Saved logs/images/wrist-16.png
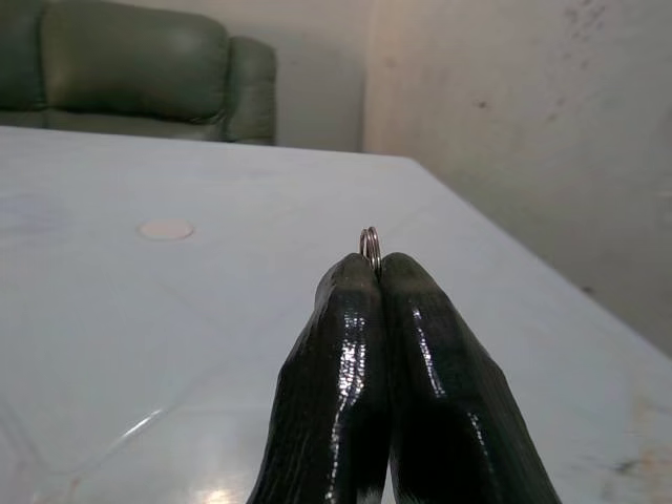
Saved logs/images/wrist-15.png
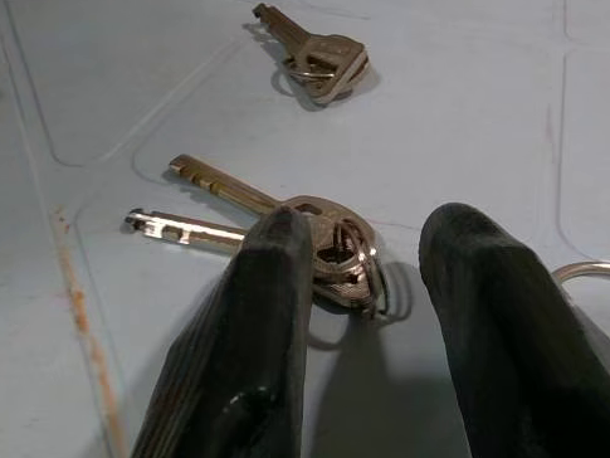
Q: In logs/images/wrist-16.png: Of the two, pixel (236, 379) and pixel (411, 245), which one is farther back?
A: That would be pixel (411, 245).
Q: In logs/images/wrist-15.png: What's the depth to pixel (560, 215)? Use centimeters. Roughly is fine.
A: About 12 cm.
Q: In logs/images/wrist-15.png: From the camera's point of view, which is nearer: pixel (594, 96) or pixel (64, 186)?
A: It looks like pixel (64, 186) is nearer.
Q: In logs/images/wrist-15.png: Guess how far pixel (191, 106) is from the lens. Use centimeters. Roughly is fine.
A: Roughly 15 cm.
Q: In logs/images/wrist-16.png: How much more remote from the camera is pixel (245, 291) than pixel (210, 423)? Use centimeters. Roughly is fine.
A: Approximately 11 cm.
